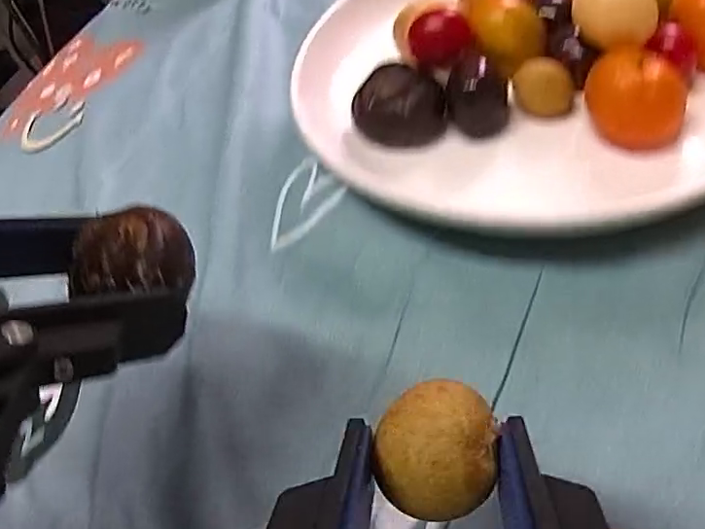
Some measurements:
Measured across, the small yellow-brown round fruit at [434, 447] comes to 2.4 cm.
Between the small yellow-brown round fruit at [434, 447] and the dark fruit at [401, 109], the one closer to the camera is the small yellow-brown round fruit.
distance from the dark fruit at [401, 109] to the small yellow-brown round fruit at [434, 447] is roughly 18.6 cm
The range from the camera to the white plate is 24.8 cm.
